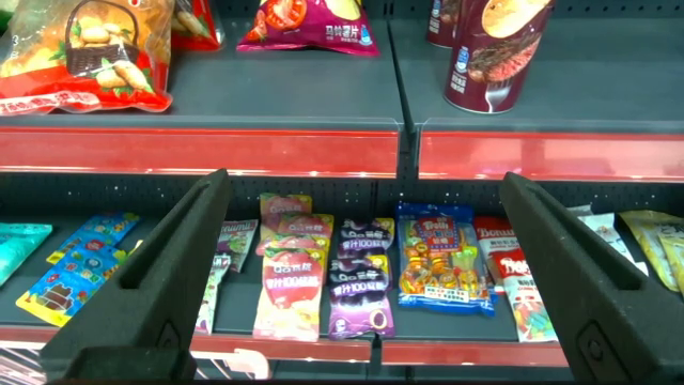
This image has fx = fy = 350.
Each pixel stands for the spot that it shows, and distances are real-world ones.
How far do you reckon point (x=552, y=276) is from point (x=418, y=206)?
about 64.1 cm

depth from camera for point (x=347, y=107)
about 32.4 cm

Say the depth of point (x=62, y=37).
about 32.8 cm

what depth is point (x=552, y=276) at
about 9.9 cm

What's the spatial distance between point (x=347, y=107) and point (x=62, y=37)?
about 27.2 cm

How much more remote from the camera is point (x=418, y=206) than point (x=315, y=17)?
about 33.6 cm

